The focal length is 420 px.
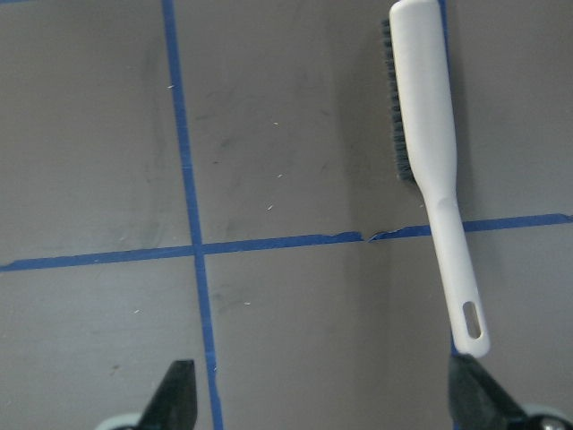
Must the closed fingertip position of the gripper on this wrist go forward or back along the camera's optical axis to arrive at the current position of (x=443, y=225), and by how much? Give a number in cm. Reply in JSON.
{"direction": "forward", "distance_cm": 15.3}

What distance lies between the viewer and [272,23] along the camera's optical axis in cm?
35.8

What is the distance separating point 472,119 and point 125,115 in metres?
0.308

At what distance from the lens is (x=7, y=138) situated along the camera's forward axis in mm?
372

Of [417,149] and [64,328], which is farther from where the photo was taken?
[64,328]

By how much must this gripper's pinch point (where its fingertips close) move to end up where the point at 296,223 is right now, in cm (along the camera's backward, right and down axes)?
(-22.2, -0.4, -5.1)

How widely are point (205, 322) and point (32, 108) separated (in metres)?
0.248

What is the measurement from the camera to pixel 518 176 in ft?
1.234

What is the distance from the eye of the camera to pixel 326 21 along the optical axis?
358mm

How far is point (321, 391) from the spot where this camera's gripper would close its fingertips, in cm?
27.0

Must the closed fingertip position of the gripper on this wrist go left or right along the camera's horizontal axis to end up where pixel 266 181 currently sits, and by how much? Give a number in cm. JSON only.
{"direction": "left", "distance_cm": 3.1}

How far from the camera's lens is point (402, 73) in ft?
1.022

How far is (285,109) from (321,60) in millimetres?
53

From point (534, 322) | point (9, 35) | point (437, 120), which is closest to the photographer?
point (437, 120)

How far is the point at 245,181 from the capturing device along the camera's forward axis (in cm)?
37.7

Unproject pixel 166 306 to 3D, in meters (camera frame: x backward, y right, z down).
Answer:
(-0.393, -0.115, 0.085)

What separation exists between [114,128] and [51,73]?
7.1 centimetres

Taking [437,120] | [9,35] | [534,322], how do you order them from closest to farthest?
1. [437,120]
2. [9,35]
3. [534,322]

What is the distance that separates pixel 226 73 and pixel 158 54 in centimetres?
6.1

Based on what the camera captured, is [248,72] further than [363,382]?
No

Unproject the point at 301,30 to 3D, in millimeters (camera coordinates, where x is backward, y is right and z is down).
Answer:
(-359, 12, -160)

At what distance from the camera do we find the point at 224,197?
37.9 cm

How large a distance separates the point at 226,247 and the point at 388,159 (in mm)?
168

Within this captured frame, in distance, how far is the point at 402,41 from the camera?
0.305m

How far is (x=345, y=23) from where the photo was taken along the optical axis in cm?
35.8

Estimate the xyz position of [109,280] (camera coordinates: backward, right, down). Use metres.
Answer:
(-0.390, -0.167, 0.060)

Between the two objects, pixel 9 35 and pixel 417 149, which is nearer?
pixel 417 149
